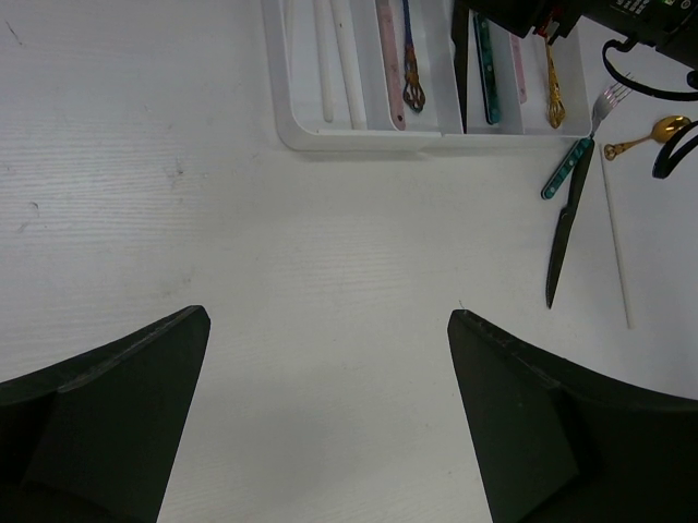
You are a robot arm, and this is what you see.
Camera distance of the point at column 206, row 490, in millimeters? 315 millimeters
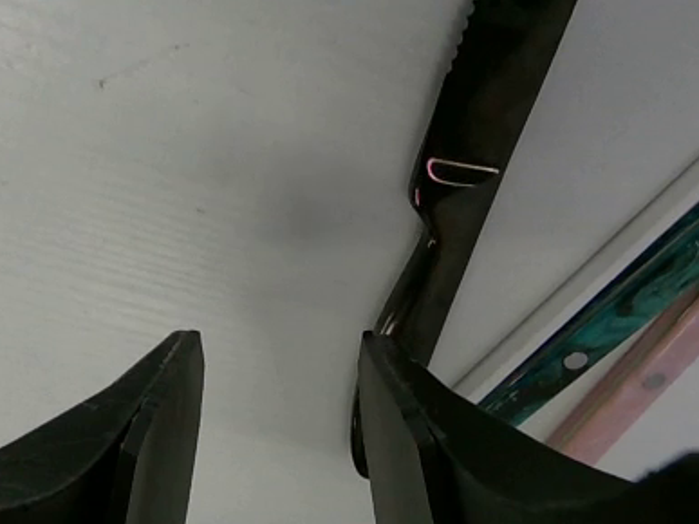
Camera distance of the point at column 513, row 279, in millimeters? 187 millimeters
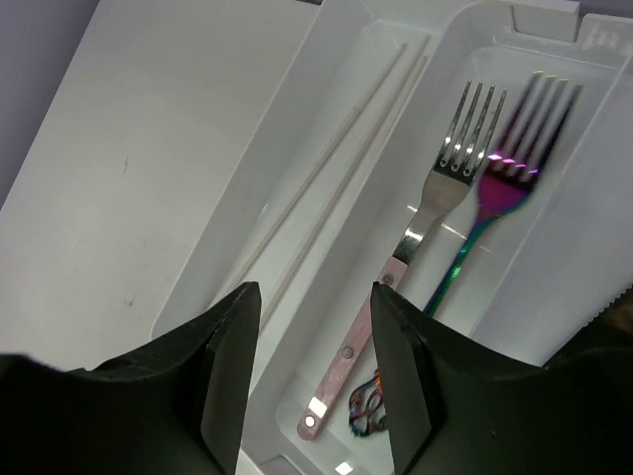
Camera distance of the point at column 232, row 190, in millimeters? 247 millimeters
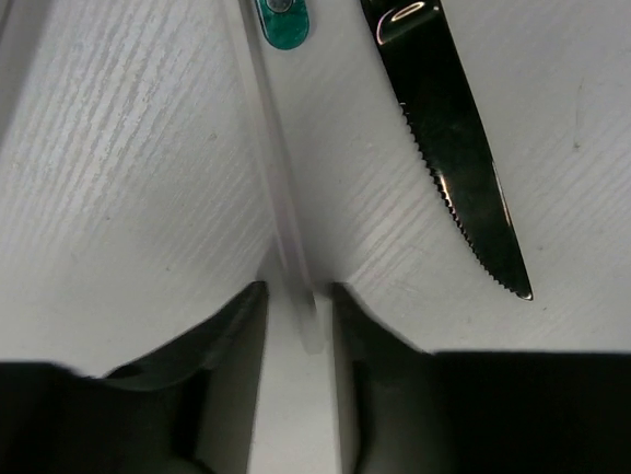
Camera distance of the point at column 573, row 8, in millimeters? 111 millimeters
